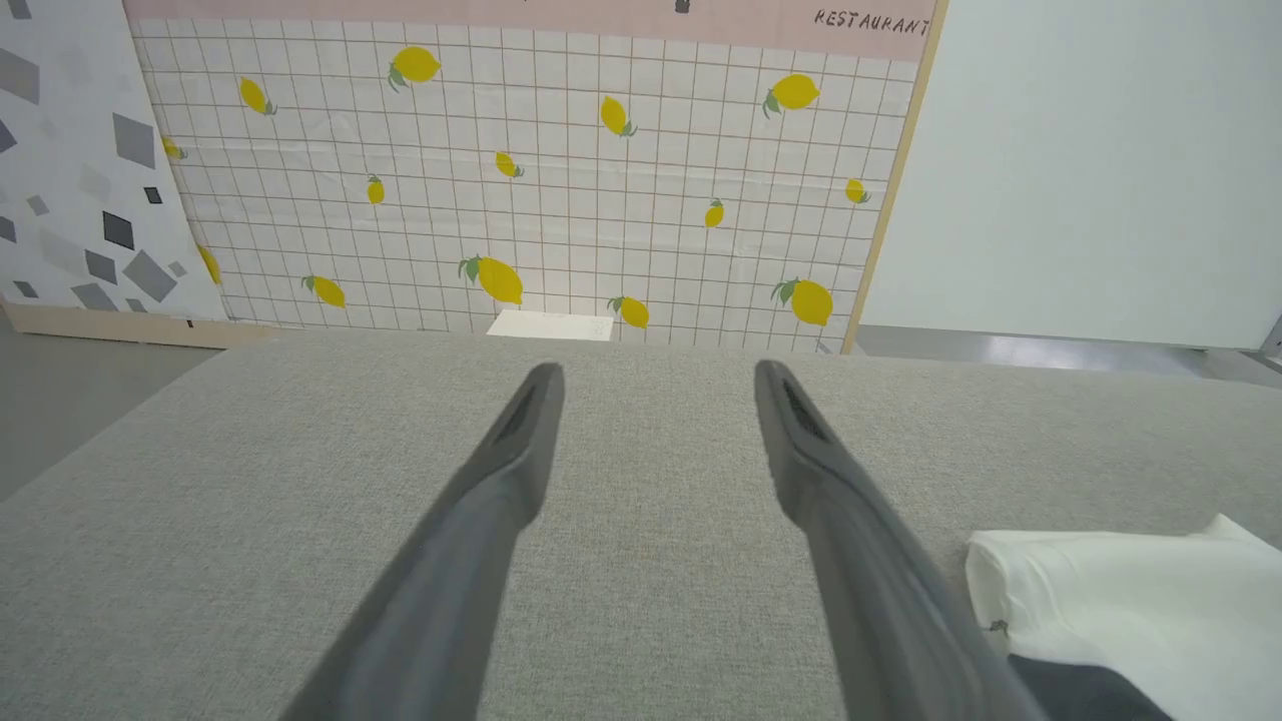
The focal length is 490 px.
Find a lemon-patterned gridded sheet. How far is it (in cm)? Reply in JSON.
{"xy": [438, 173], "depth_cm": 84.9}
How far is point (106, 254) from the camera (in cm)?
93.8
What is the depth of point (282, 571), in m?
0.227
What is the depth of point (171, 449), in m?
0.301
